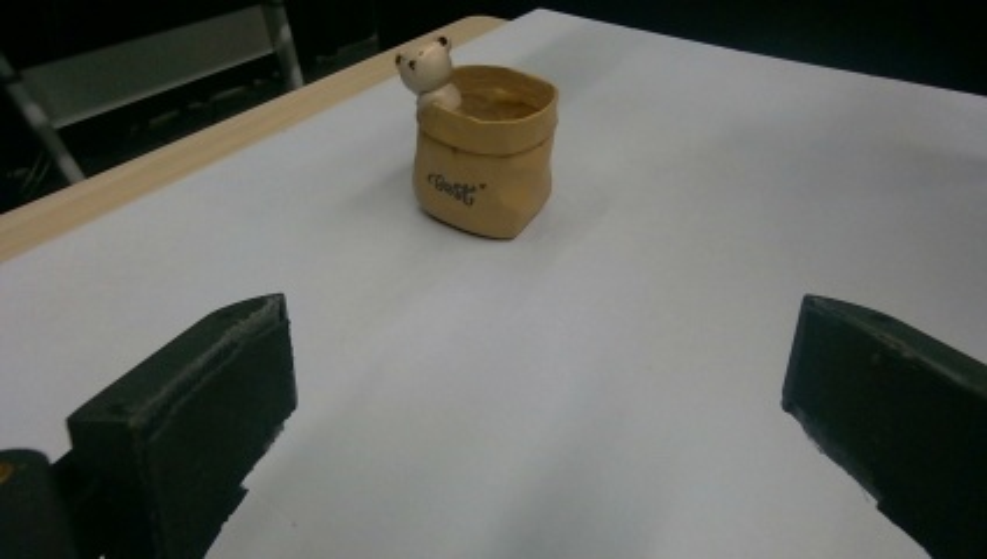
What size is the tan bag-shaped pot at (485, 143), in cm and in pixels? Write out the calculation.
True size ≈ 10.0 cm
Edge pixels: (478, 233), (491, 66)
Size in pixels = √((491 - 478)² + (233 - 66)²) = 168 px
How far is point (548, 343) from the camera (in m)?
0.248
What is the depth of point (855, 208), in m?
0.336
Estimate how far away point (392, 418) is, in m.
0.217
